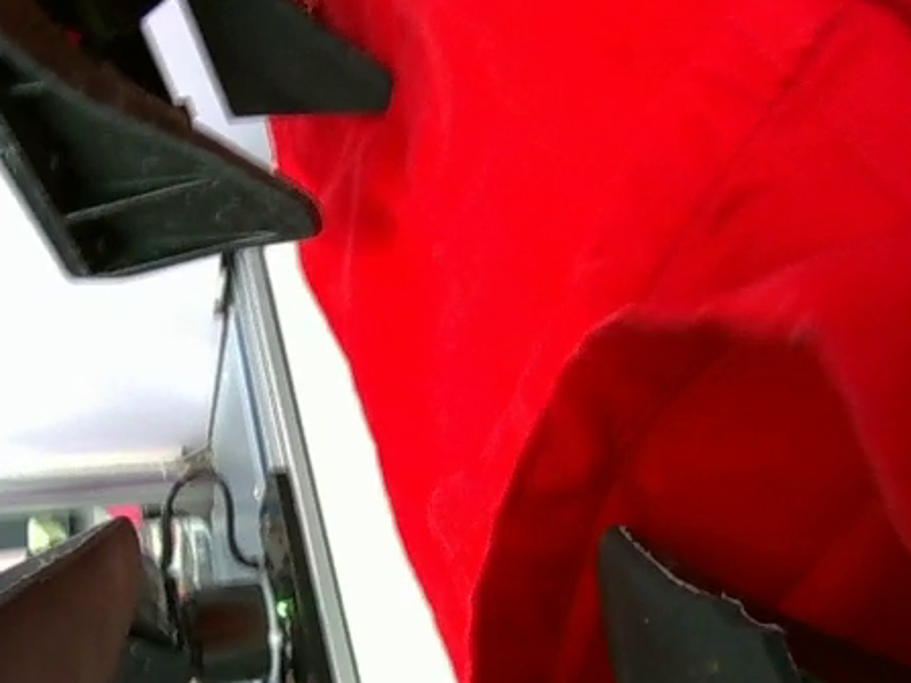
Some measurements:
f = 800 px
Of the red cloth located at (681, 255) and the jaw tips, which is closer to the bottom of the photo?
The jaw tips are nearer the bottom of the photo than the red cloth located at (681, 255).
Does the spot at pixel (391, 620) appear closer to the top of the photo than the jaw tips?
No.
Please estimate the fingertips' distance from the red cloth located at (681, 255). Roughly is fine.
The gap is 0.08 m.
